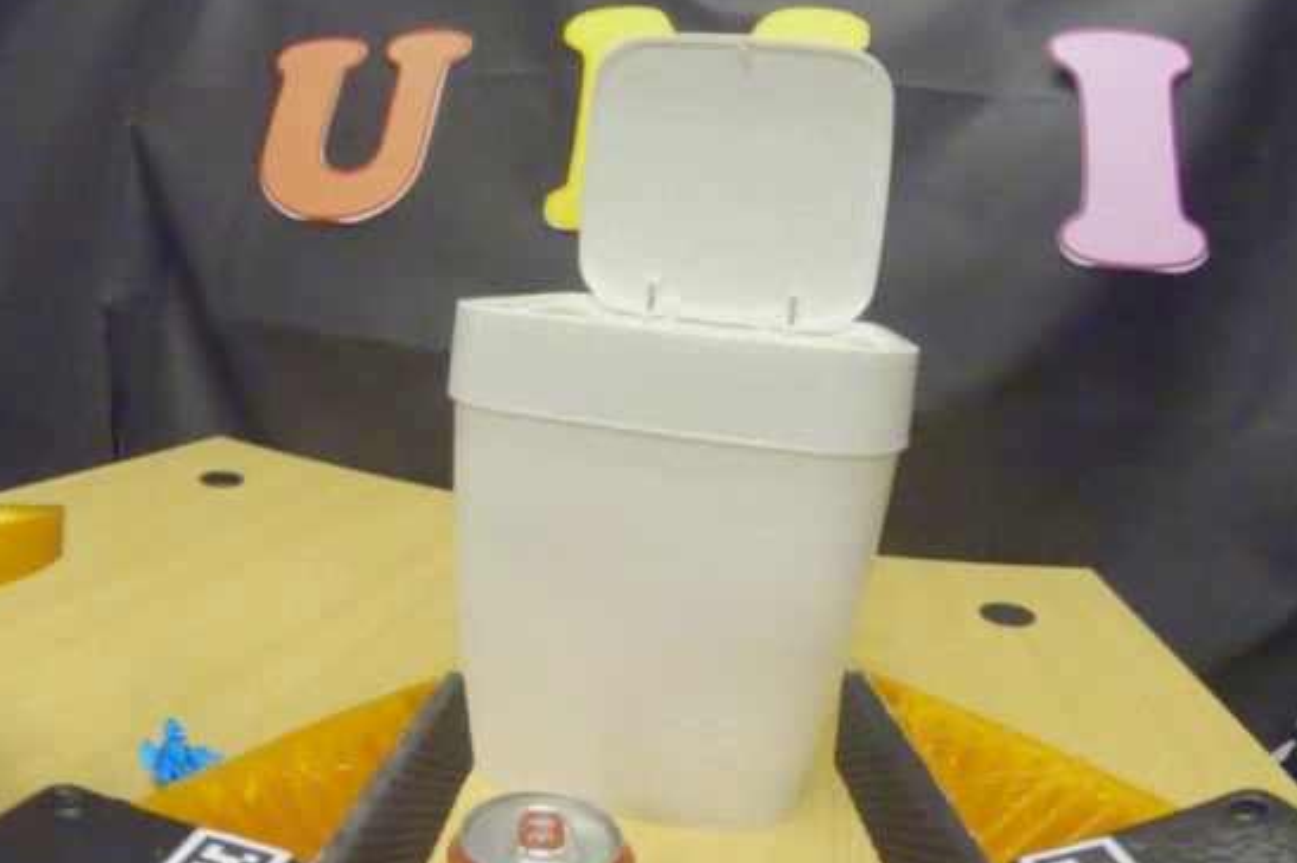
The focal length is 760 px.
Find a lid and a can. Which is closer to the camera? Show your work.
Lid: pixel (740, 124), depth ≈ 46.0 cm
Can: pixel (539, 852), depth ≈ 20.5 cm
Comparison: 20.5 < 46.0
Closer: can
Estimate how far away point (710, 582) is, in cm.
30.6
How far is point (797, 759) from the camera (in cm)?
32.9
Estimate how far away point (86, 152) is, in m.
0.864
